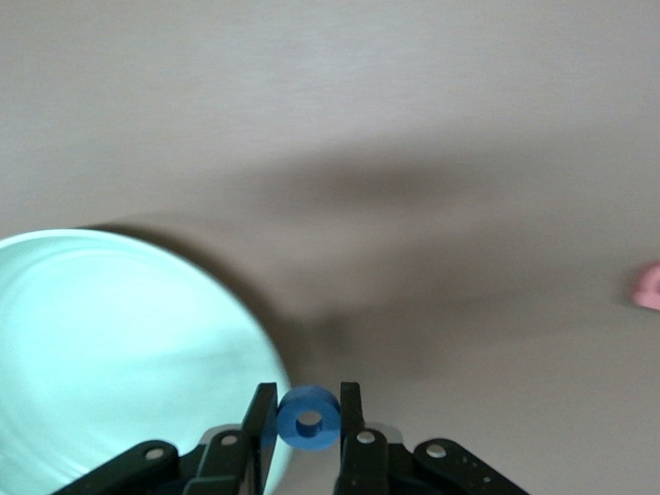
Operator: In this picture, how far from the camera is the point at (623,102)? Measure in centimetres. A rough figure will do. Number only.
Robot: 18
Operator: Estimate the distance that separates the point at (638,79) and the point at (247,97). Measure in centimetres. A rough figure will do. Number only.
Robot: 17
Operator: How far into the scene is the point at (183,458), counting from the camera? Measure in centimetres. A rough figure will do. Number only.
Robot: 11
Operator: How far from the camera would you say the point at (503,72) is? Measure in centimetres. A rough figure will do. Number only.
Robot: 18
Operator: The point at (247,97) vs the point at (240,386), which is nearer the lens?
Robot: point at (247,97)
